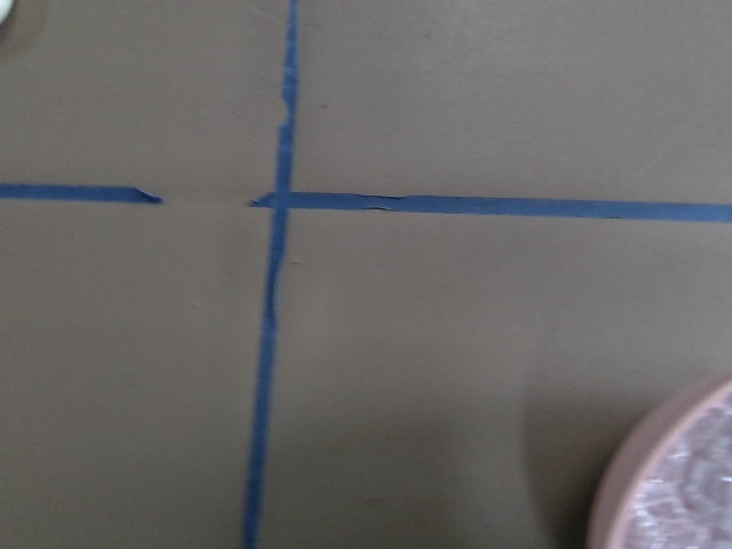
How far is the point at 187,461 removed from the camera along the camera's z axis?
1.027ft

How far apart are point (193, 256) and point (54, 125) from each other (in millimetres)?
126

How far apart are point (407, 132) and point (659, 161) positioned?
144 millimetres

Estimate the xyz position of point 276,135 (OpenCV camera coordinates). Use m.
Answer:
(-0.055, -0.083, 0.320)

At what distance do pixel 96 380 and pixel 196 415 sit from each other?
0.07 metres

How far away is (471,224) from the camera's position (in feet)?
1.01

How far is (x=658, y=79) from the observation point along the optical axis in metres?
0.30

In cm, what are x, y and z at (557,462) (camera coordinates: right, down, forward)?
(10.6, 10.6, 29.4)

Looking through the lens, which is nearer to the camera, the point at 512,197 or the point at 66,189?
the point at 512,197

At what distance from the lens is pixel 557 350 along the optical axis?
11.74 inches

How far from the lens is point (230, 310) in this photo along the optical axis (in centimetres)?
31.6

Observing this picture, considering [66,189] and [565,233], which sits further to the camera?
[66,189]

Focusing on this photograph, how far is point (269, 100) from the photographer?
322 millimetres

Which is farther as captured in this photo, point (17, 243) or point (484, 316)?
point (17, 243)

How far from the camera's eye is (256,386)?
1.024ft

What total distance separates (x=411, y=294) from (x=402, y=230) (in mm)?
38

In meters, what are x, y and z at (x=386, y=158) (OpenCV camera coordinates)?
(0.011, -0.068, 0.313)

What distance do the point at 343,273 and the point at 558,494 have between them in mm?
172

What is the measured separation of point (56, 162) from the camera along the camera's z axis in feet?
1.09

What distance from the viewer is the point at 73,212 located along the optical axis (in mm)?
329

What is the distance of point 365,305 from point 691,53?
237mm
